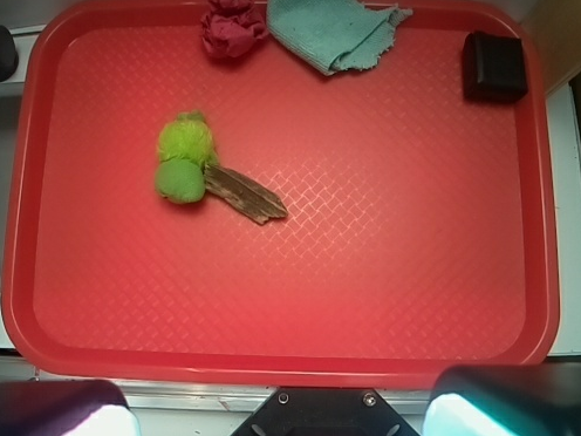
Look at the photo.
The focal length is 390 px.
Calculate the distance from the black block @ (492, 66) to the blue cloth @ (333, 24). approx. 5.0 inches
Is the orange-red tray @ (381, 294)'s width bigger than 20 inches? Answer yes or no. no
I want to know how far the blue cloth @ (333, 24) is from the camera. approx. 11.8 inches
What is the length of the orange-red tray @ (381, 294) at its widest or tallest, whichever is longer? approx. 16.1 inches
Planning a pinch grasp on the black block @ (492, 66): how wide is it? approx. 1.9 inches
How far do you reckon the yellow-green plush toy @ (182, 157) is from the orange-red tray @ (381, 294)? approx. 6.9 inches
